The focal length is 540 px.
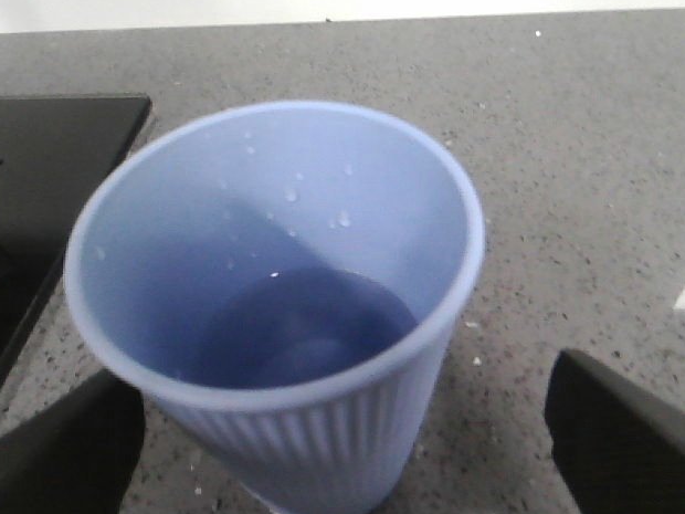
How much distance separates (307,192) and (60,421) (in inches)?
3.46

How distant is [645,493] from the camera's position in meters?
0.08

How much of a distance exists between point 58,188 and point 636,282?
282 mm

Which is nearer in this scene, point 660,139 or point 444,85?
point 660,139

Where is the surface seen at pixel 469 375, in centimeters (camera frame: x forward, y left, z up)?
(20.4, -4.7, -4.4)

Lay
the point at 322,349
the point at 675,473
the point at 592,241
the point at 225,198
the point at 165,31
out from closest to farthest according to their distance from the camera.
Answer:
the point at 675,473, the point at 225,198, the point at 322,349, the point at 592,241, the point at 165,31

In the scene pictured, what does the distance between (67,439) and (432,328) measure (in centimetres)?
6.1

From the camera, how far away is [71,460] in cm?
8.8

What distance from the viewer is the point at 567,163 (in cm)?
28.2

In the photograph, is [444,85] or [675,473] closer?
[675,473]

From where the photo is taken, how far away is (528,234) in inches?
9.83

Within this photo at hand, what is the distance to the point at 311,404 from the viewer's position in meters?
0.08

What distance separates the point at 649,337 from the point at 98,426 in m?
0.20

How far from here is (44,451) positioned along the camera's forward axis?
8.1cm

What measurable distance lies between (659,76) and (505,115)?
0.10 metres

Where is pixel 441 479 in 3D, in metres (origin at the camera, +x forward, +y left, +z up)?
(0.179, -0.032, -0.073)

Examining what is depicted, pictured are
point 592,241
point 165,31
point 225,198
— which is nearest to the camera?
point 225,198

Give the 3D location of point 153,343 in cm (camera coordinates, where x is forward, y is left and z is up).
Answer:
(12.7, 4.4, -2.0)

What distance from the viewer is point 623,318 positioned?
0.21 m

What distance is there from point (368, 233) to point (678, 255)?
0.16 metres

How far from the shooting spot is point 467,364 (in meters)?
0.21

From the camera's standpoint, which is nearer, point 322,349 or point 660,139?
point 322,349

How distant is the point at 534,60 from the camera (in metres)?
0.35
